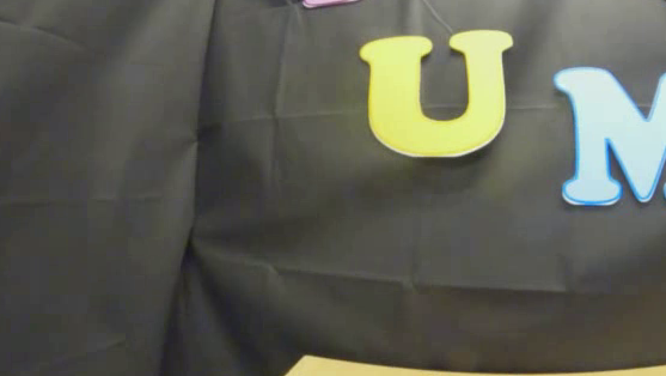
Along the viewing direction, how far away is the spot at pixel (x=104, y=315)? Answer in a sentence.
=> Measured from the camera, the spot at pixel (x=104, y=315) is 30.2 inches away.
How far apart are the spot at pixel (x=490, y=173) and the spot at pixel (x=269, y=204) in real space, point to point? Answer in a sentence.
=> The straight-line distance between the spot at pixel (x=490, y=173) and the spot at pixel (x=269, y=204) is 21.8 inches.
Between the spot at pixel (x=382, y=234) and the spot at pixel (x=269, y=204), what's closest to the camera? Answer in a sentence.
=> Measured from the camera, the closer of the spot at pixel (x=382, y=234) and the spot at pixel (x=269, y=204) is the spot at pixel (x=382, y=234).
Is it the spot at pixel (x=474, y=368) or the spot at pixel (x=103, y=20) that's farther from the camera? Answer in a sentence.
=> When the spot at pixel (x=474, y=368) and the spot at pixel (x=103, y=20) are compared by camera distance, the farther is the spot at pixel (x=103, y=20).
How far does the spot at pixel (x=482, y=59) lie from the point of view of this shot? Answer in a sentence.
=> Along the camera's viewing axis, the spot at pixel (x=482, y=59) is 32.1 inches out.
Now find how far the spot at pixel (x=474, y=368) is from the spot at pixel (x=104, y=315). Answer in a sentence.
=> From the spot at pixel (x=104, y=315) to the spot at pixel (x=474, y=368) it is 34.5 inches.
